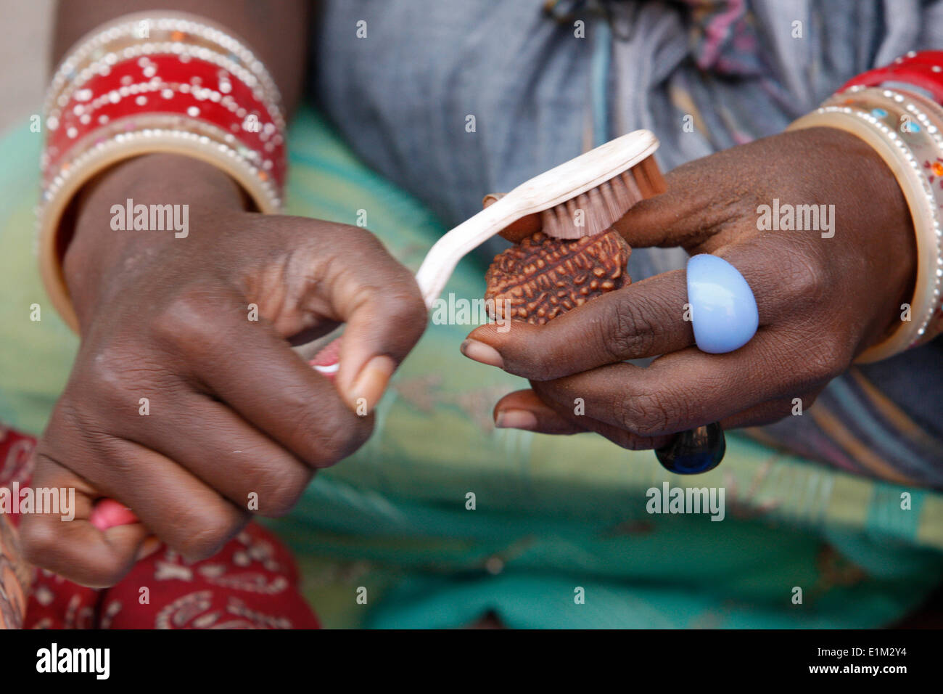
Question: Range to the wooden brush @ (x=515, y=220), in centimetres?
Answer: 31.2 cm or so.

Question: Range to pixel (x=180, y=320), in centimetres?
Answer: 29.0 cm or so.

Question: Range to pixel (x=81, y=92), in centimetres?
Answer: 37.5 cm or so.

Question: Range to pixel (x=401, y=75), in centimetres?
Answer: 41.6 cm or so.

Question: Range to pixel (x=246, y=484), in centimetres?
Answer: 30.2 cm or so.

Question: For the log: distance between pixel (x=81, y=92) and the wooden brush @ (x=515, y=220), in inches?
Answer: It comes to 6.1 in.

